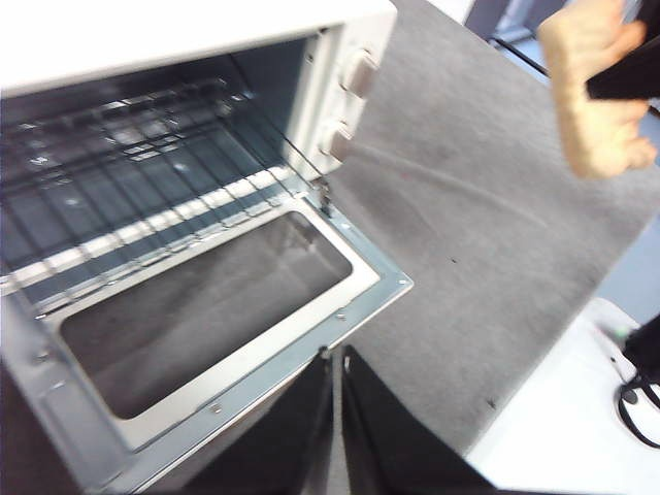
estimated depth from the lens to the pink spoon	not in view
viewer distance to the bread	26.5 cm
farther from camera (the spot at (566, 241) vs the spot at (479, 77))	the spot at (479, 77)
